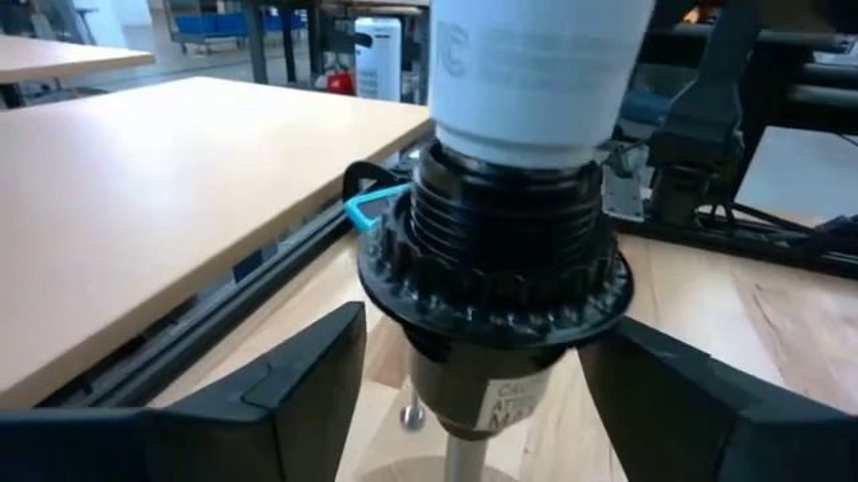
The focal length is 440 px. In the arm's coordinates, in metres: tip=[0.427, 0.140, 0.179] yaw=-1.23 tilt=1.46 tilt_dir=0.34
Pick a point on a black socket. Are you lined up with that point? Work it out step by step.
Black socket: at (489, 390)
Spot straight below the gripper: below the picture
Gap right in the picture ≈ 0.002 m
Gap up in the picture ≈ -0.024 m (measured in the arm's xy plane; from this camera angle, the point appears above the landing spot)
Picture right, in the arm's axes = (cos(yaw), sin(yaw)) = (cos(-1.23), sin(-1.23)) = (0.334, -0.942)
Picture up, in the arm's axes = (-sin(yaw), cos(yaw)) = (0.942, 0.334)
Move = gap right * picture right + gap up * picture up = 0.002 * (0.334, -0.942) + (-0.024) * (0.942, 0.334) = (-0.022, -0.010) m
New position = tip + move = (0.427, 0.140) + (-0.022, -0.010) = (0.405, 0.130) m
Distance to move = sqrt((-0.022)^2 + (-0.010)^2) = 0.024 m
Lined up (within 0.02 m)? 0.024 >= 0.02, so no
